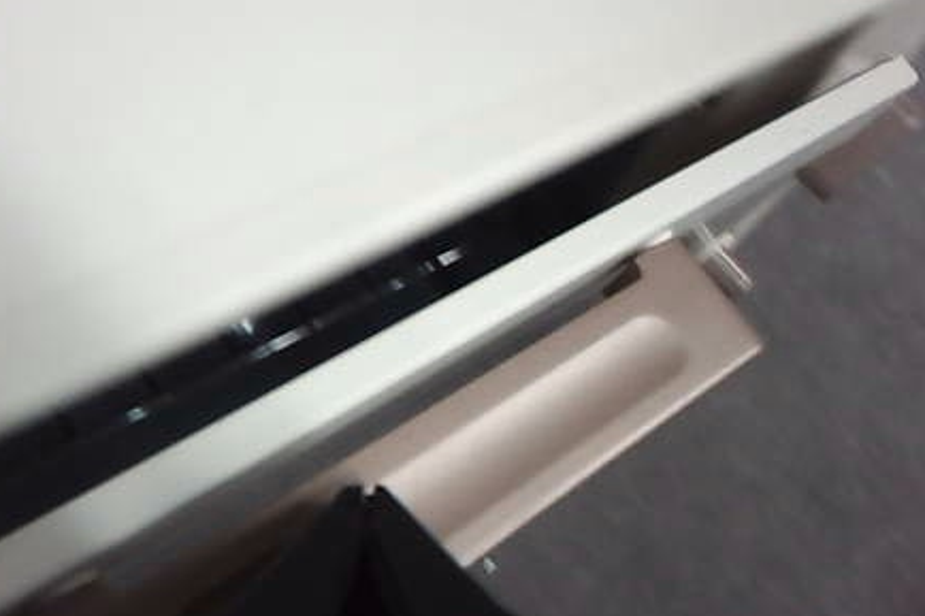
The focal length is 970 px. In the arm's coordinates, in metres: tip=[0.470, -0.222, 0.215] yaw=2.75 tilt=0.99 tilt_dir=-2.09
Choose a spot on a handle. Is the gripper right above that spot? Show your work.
Handle: at (582, 399)
Where the gripper would land: (371, 557)
Error right in the picture ≈ 0.038 m
Error up in the picture ≈ 0.034 m
Picture right, in the arm's axes = (cos(yaw), sin(yaw)) = (cos(2.75), sin(2.75)) = (-0.924, 0.382)
Picture up, in the arm's axes = (-sin(yaw), cos(yaw)) = (-0.382, -0.924)
Move = error right · picture right + error up · picture up = 0.038 · (-0.924, 0.382) + 0.034 · (-0.382, -0.924) = (-0.048, -0.017) m
New position = tip + move = (0.470, -0.222) + (-0.048, -0.017) = (0.422, -0.239) m
Length of the move = √((-0.048)² + (-0.017)²) = 0.051 m
Lined up (within 0.02 m)? 0.051 ≥ 0.02, so no
